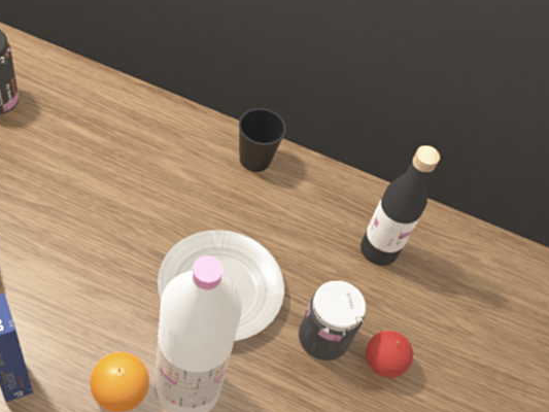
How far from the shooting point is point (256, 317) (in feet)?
3.505

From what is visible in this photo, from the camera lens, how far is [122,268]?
43.03 inches

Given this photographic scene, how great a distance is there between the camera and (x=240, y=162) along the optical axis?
1.236 m

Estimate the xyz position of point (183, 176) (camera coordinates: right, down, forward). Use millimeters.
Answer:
(-144, -47, 1205)

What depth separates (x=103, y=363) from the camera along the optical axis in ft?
3.087

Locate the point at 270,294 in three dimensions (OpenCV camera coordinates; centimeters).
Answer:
(-0.6, 12.6, 109.2)

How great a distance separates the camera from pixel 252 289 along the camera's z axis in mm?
1103

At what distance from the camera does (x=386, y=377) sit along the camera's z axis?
104.1 centimetres

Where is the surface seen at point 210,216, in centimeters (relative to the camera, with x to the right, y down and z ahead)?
(-9.8, 1.7, 116.9)

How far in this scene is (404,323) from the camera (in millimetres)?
1116

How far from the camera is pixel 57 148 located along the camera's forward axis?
119.7 centimetres

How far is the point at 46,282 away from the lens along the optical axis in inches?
41.74
